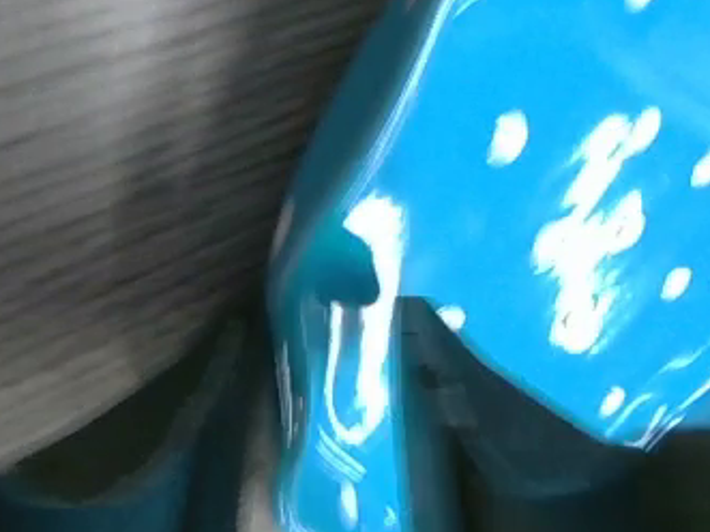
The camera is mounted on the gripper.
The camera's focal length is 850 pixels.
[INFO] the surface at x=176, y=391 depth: 9.9 centimetres
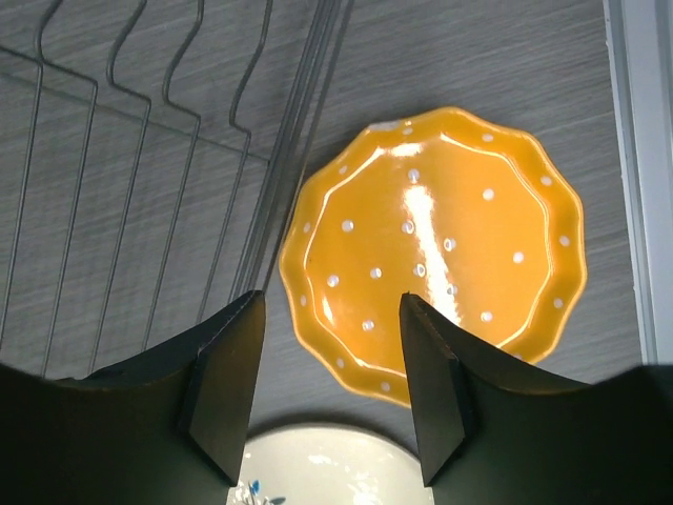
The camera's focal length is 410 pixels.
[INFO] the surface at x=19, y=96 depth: 25.5 centimetres
